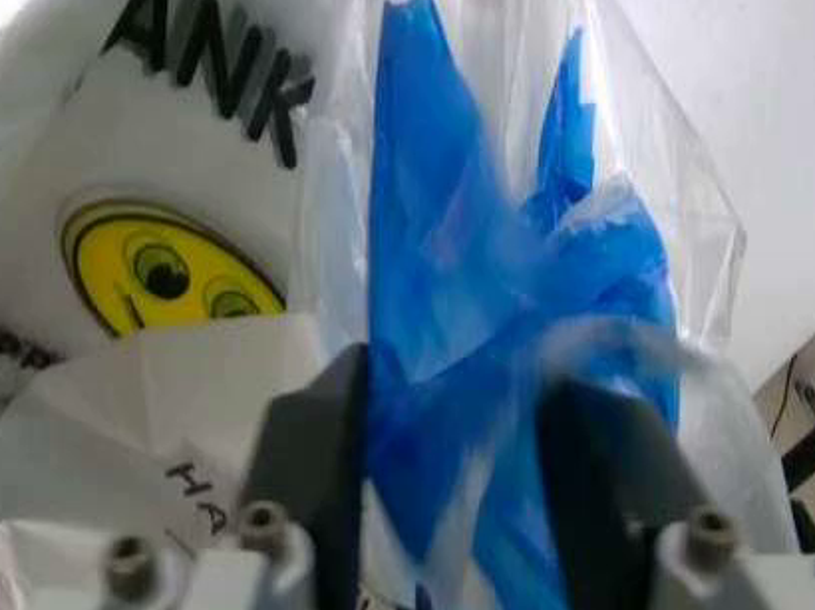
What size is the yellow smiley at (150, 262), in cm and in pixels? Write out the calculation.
True size ≈ 7.1 cm
Edges: (70, 274), (235, 251)
Size in pixels = √((235 − 70)² + (274 − 251)²) = 167 px
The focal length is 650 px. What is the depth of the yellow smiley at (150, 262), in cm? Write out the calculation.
Distance = focal length × true size ÷ size in pixels = 650 × 7.1 ÷ 167 = 27.6 cm
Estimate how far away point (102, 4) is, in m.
0.167
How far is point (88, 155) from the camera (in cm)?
24.9
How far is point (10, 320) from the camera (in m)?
0.277
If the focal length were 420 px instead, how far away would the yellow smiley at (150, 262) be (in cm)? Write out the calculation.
Distance = focal length × true size ÷ size in pixels = 420 × 7.1 ÷ 167 = 17.9 cm
